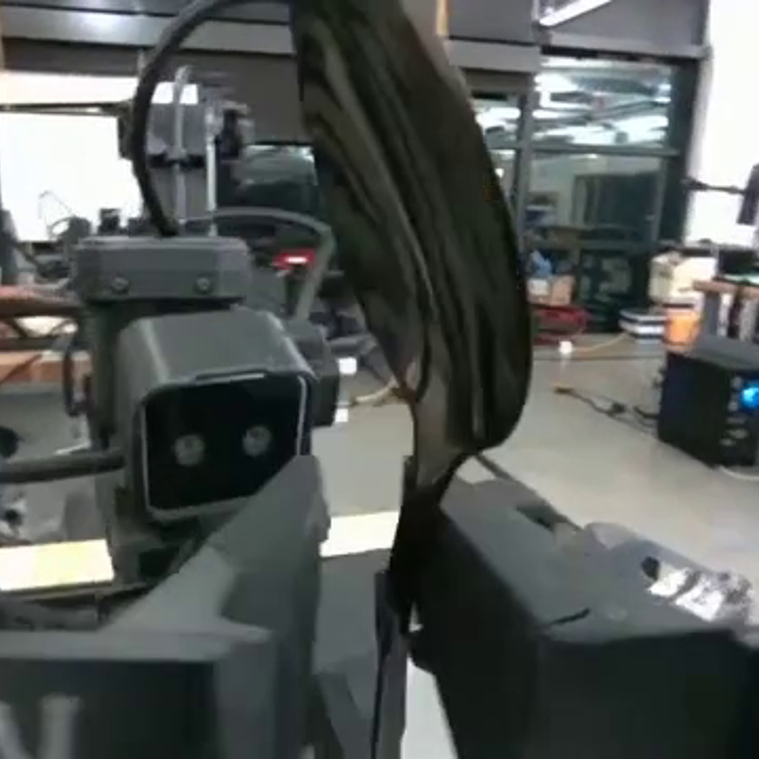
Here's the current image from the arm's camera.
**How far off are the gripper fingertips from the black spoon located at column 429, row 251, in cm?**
Roughly 4.9 centimeters.

